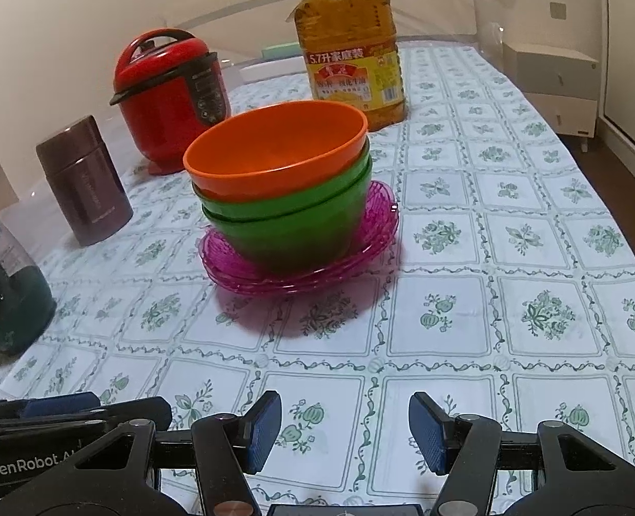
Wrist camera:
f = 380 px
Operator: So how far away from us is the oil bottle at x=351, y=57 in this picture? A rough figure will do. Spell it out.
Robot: five hundred seventy-five millimetres
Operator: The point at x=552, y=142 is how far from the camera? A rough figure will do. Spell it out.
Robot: four hundred eighty-seven millimetres
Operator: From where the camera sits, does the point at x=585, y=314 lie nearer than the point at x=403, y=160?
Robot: yep
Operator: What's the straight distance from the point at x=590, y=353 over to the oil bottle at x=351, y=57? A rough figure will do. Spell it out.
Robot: five hundred fifty-five millimetres
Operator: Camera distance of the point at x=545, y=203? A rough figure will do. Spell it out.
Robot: three hundred seventy-seven millimetres
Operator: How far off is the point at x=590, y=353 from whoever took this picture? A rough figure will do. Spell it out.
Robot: two hundred eighteen millimetres
